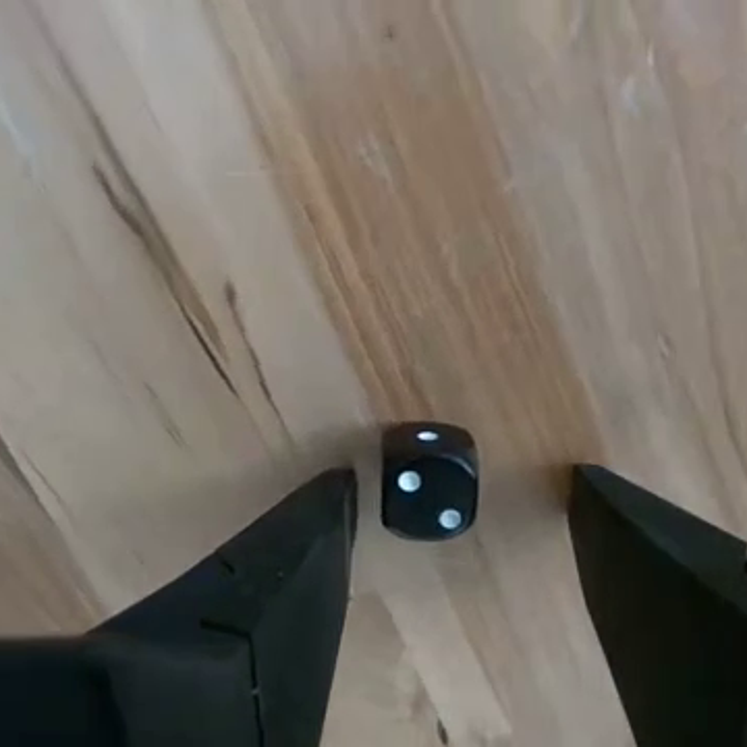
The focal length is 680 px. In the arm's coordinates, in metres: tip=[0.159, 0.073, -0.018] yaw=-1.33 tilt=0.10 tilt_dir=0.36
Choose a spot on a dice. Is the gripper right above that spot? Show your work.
Dice: pixel (430, 463)
Going straight down, the gripper lands at: (471, 487)
Gap right in the picture ≈ -0.007 m
Gap up in the picture ≈ 0.008 m
Picture right, in the arm's axes = (cos(yaw), sin(yaw)) = (cos(-1.33), sin(-1.33)) = (0.238, -0.971)
Picture up, in the arm's axes = (-sin(yaw), cos(yaw)) = (0.971, 0.238)
Move = gap right × picture right + gap up × picture up = -0.007 × (0.238, -0.971) + 0.008 × (0.971, 0.238) = (0.006, 0.009) m
Target = tip + move = (0.159, 0.073) + (0.006, 0.009) = (0.165, 0.082) m
Distance to move = √(0.006² + 0.009²) = 0.011 m
Lined up (within 0.02 m)? 0.011 < 0.02, so yes
